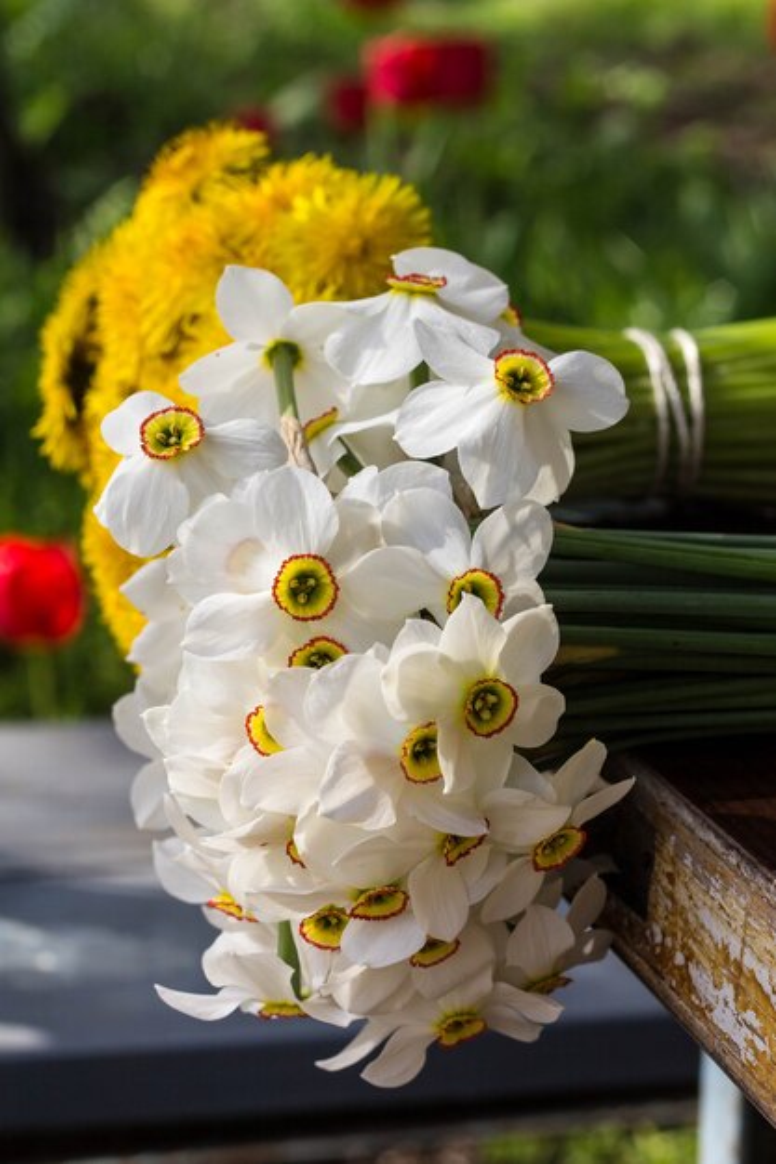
Tell me the distance between the camera and the bouquet of white daffodils at (363,657). In cm, please.
64.0

Tell me the distance between the camera and the white daffodil flower at (309,579). In cm, please.
65.8

Tell me the distance between the camera and the green flower stem at (670,640). In cm, please.
69.8

Tell me the distance between the camera and the white rubber band at (695,408). In cm, please.
86.8

Tell me the distance between the camera and the spot at (626,612). In cm, please.
69.7

Tell me the distance between the camera and the spot at (252,947). In cm, please.
70.0

